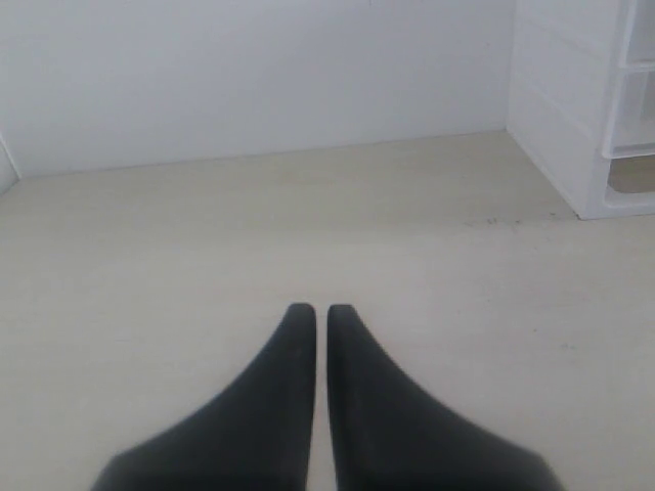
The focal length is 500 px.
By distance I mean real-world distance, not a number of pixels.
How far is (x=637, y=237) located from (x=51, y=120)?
629mm

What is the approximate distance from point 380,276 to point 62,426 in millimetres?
237

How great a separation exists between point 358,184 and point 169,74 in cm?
25.4

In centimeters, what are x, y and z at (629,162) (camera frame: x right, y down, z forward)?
(28.7, -5.7, 48.0)

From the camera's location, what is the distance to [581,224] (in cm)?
43.2

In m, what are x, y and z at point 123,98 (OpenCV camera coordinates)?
(-0.238, -0.146, 0.596)

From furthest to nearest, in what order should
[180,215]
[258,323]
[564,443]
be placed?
[180,215], [258,323], [564,443]

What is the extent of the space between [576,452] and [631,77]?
270mm

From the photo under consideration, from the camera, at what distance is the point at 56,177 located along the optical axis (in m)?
0.64

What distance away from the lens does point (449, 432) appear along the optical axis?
0.06 meters

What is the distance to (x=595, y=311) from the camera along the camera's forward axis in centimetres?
34.6

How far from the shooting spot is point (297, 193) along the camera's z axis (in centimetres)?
53.2

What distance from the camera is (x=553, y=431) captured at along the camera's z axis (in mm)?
275

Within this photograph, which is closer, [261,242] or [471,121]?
[261,242]

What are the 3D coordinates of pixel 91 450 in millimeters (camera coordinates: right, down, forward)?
(-136, 133, 296)

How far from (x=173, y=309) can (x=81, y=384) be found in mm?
81

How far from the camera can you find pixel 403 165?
562mm

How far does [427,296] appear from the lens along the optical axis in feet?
1.23

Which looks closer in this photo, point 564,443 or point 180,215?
point 564,443

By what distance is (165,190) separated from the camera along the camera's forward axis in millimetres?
575

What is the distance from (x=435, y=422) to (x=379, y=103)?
0.56 metres

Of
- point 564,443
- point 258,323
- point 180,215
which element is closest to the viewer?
point 564,443

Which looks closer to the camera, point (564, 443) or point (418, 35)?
point (564, 443)
